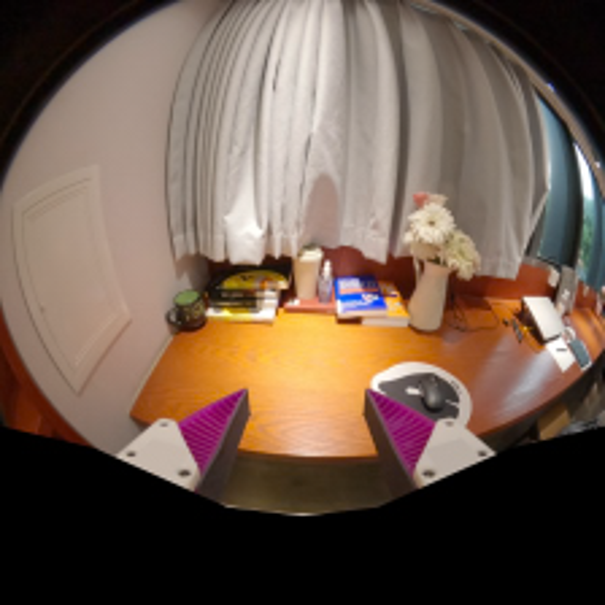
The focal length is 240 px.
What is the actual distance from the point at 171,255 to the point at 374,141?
0.666 m

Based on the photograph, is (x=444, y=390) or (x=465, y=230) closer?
(x=444, y=390)

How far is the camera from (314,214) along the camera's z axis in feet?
2.010

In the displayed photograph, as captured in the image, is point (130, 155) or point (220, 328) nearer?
point (130, 155)

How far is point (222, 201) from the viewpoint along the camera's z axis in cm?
52.2

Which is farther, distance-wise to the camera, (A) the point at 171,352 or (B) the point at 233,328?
(B) the point at 233,328

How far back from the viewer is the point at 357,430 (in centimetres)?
40.4

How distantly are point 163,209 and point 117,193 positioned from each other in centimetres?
18.8

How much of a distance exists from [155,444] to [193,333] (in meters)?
0.627

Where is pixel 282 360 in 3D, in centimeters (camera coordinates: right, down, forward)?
(-5.1, 14.5, 56.8)

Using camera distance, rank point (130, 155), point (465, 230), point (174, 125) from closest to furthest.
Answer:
point (130, 155)
point (174, 125)
point (465, 230)

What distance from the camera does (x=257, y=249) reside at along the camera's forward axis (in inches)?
22.30

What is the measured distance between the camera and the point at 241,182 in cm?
52.2

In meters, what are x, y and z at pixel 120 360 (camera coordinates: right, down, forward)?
(-0.404, 0.130, 0.390)

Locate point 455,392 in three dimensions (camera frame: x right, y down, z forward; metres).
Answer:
(0.367, 0.220, 0.450)

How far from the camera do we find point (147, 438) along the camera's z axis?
0.247 ft

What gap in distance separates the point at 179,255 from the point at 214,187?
0.765ft

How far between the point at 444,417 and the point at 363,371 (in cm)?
23.0

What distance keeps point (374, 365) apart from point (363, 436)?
0.641 feet

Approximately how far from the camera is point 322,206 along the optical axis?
1.992 feet

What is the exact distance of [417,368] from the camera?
1.735 ft

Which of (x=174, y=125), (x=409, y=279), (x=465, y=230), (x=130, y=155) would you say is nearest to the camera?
(x=130, y=155)

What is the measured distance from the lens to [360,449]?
14.45 inches
